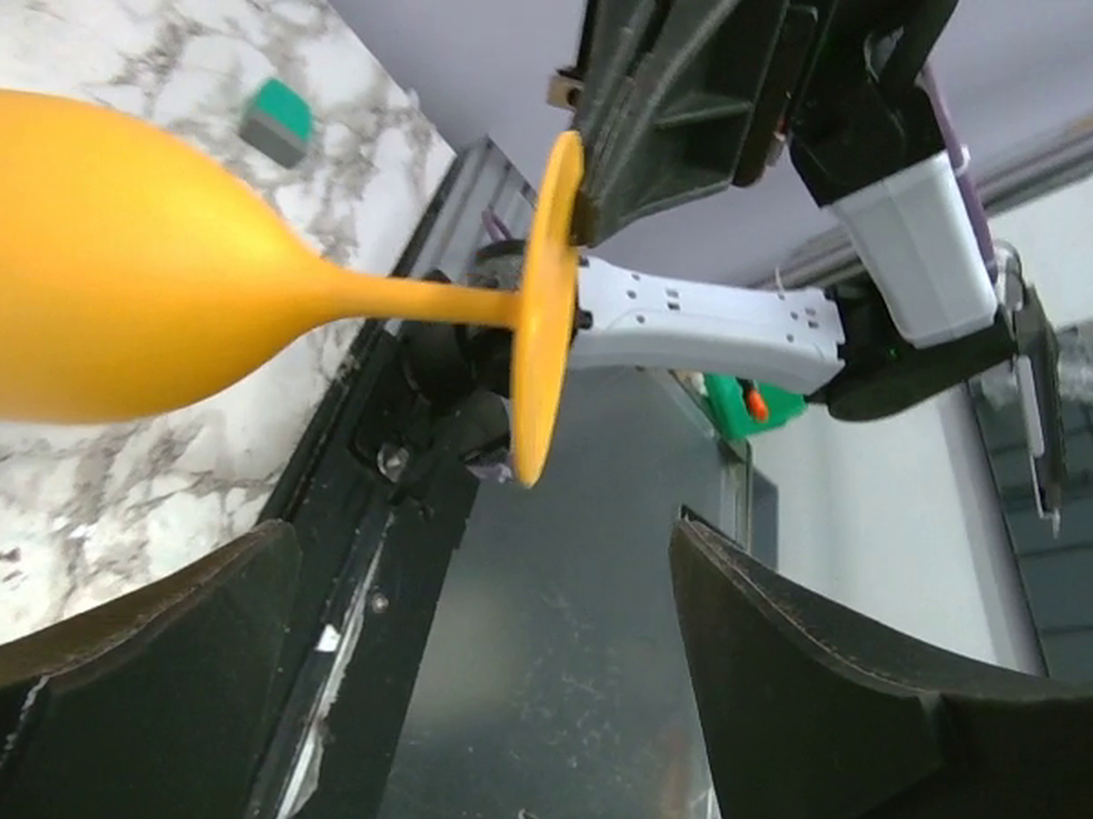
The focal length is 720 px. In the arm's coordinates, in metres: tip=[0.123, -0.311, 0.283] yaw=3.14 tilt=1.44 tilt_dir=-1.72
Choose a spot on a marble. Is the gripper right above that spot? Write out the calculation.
Marble: pixel (48, 520)
Spot straight below the gripper: (42, 693)
Offset right in the image ≈ -0.019 m
Offset up in the image ≈ 0.074 m
Image right, in the arm's axes = (cos(yaw), sin(yaw)) = (cos(3.14), sin(3.14)) = (-1.000, 0.002)
Image up, in the arm's axes = (-sin(yaw), cos(yaw)) = (-0.002, -1.000)
Move = offset right × image right + offset up × image up = -0.019 × (-1.000, 0.002) + 0.074 × (-0.002, -1.000) = (0.019, -0.074) m
New position = tip + move = (0.123, -0.311) + (0.019, -0.074) = (0.142, -0.385) m
Distance to move = √(0.019² + (-0.074)²) = 0.076 m
Lined up (within 0.02 m)? 0.076 ≥ 0.02, so no
